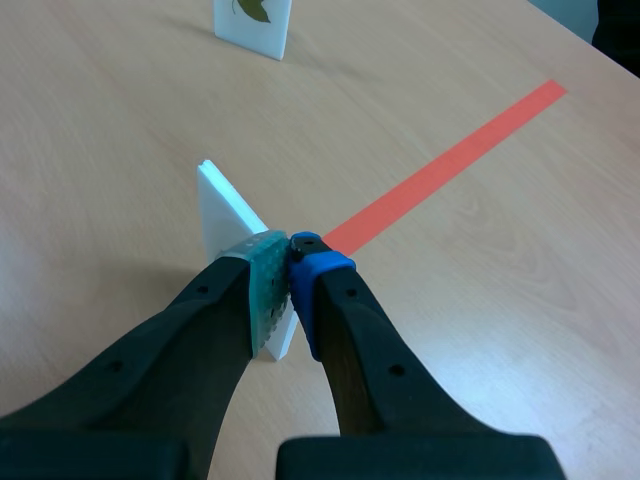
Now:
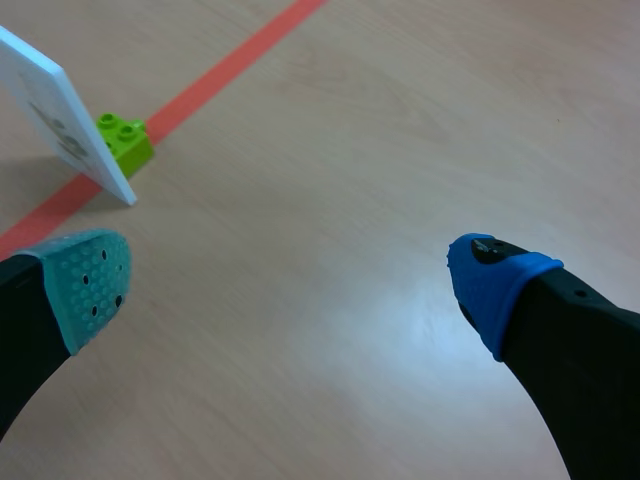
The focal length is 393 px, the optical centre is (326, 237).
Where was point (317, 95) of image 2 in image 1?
[484, 261]
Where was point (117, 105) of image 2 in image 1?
[273, 220]
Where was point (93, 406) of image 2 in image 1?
out of view
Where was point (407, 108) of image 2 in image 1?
[578, 301]
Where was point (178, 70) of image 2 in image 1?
[341, 192]
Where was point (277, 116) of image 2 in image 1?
[440, 277]
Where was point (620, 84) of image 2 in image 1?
out of view
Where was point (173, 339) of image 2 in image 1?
out of view
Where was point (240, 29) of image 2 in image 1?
[409, 157]
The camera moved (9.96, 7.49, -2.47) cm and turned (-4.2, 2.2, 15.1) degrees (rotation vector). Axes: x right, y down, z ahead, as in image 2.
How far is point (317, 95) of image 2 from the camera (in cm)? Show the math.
In image 1: (484, 261)
Lens distortion: small
Corrected for the turn = (484, 261) rotated by (4.2, -2.2, -15.1) degrees = (464, 193)
Disparity in x = 464 - 317 = 147 px
Pixels from centre = 464 - 326 = 138 px
Depth = (focal length · move right - pixels from centre · move ahead) / disparity = (393 · 9.96 - 138 · (-2.47)) / 147 = (3914.28 - (-340.86)) / 147 = 4255.14 / 147 = 28.9 cm
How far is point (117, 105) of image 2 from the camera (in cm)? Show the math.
In image 1: (273, 220)
Lens distortion: small
Corrected for the turn = (273, 220) rotated by (4.2, -2.2, -15.1) degrees = (251, 208)
Disparity in x = 251 - 117 = 134 px
Pixels from centre = 251 - 326 = -75 px
Depth = (focal length · move right - pixels from centre · move ahead) / disparity = (393 · 9.96 - (-75) · (-2.47)) / 134 = (3914.28 - 185.25) / 134 = 3729.03 / 134 = 27.8 cm
